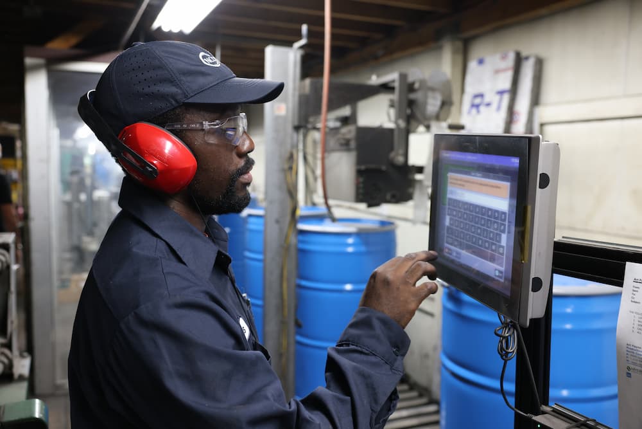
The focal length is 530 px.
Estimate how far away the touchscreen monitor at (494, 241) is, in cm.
107.9
